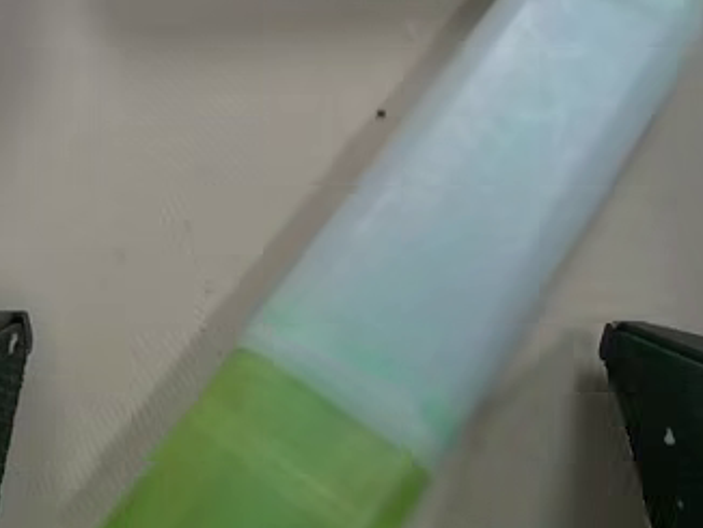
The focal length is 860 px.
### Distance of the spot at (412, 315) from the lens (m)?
0.089

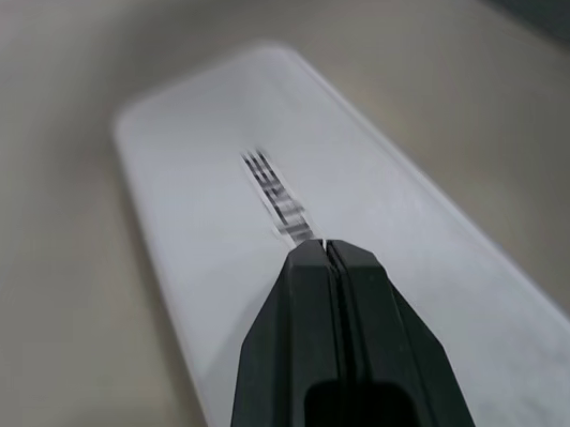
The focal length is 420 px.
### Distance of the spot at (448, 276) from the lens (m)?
0.100

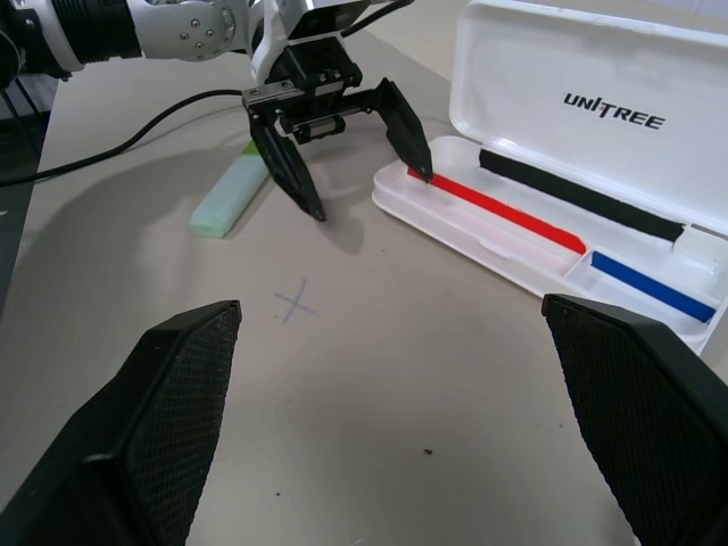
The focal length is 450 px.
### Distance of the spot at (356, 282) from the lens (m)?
0.240

